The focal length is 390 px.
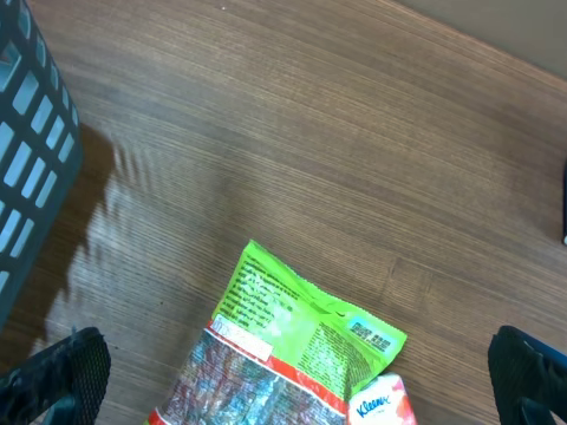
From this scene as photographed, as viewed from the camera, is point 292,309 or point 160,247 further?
point 160,247

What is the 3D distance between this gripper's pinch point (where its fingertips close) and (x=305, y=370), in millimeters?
186

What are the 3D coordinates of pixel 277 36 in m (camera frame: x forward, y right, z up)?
(0.402, -0.006, 0.185)

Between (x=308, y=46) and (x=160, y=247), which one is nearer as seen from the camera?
(x=160, y=247)

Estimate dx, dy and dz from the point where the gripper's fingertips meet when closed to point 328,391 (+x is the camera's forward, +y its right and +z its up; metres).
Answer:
(0.162, 0.028, -0.087)

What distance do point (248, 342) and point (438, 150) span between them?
0.858 ft

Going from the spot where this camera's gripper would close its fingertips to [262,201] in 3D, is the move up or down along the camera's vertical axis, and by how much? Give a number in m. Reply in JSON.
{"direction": "up", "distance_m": 0.044}

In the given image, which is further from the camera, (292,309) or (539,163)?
(539,163)

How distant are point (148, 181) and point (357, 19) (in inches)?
11.24

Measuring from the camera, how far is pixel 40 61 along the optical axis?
0.229 meters

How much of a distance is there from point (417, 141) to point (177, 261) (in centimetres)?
25.6

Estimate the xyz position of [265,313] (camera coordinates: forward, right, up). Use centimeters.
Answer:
(27.8, -1.3, -7.3)

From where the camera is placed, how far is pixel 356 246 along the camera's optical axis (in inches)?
13.35

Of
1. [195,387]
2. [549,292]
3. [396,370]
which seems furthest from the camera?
[549,292]

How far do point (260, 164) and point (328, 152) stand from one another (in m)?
0.067

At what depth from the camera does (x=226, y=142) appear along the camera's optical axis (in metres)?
0.357

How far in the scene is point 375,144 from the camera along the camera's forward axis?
374 mm

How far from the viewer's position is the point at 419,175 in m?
0.368

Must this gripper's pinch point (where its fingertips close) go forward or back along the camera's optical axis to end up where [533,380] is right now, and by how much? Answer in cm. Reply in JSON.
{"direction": "back", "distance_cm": 1.9}

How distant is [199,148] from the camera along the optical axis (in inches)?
13.87

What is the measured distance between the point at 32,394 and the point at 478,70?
0.476 m

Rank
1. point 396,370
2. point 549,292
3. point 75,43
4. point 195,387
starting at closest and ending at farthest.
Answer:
point 195,387 → point 396,370 → point 549,292 → point 75,43

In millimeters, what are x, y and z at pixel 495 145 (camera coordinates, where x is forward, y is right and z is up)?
(388, 221, 70)

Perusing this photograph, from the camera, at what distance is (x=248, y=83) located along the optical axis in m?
0.380

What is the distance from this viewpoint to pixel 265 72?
386 millimetres

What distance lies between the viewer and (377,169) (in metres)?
0.365

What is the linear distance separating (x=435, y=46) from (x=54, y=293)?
1.452 feet
